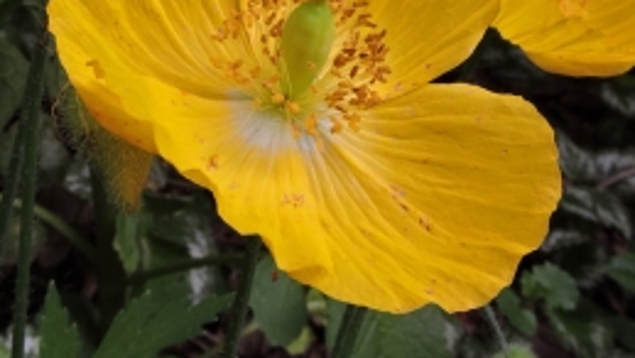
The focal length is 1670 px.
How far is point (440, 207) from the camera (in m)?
0.247
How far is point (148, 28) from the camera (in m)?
0.248
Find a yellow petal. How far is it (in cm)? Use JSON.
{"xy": [381, 192], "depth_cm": 25.1}
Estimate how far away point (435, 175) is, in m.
0.251
